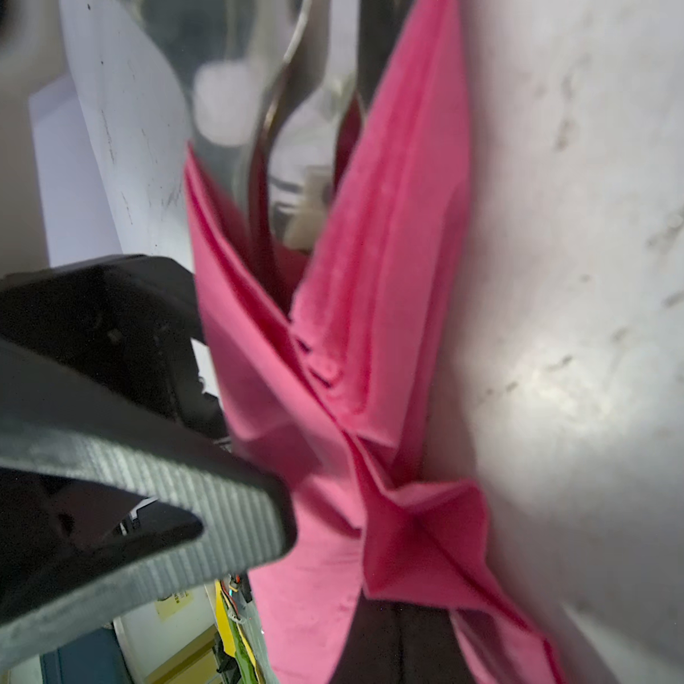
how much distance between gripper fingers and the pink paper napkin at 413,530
The fingertips are 0.7 inches from the pink paper napkin at 413,530.

